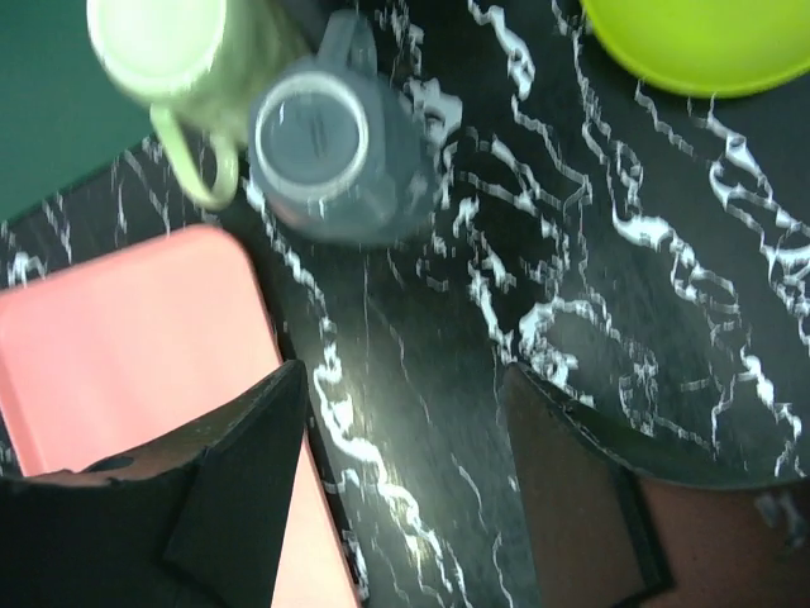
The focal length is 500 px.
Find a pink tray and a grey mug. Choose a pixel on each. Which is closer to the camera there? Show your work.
Pink tray: at (127, 342), depth ≈ 34.4 cm
Grey mug: at (342, 165), depth ≈ 19.4 cm
Comparison: 19.4 < 34.4
Answer: grey mug
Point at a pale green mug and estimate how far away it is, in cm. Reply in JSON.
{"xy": [158, 44], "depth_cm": 22.4}
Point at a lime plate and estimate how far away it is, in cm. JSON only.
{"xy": [690, 44], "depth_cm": 26.0}
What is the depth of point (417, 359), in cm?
31.3
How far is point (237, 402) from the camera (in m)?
0.111
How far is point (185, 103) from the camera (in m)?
0.236
